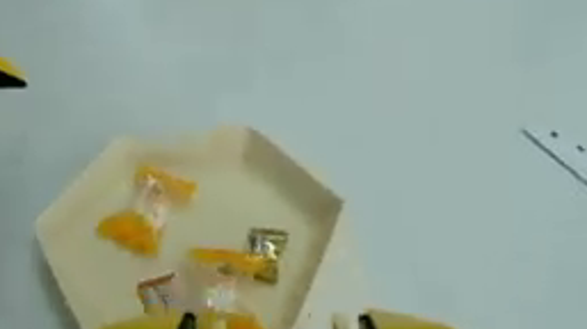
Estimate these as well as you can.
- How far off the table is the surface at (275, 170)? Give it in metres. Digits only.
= 0.02
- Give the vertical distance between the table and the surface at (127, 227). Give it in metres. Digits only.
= 0.02
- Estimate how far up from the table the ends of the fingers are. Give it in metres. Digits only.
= 0.17
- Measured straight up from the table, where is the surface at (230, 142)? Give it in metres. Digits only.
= 0.02
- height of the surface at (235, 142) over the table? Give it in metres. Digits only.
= 0.02
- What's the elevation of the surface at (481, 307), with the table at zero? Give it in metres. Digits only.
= 0.00
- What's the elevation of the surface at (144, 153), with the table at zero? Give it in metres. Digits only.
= 0.02
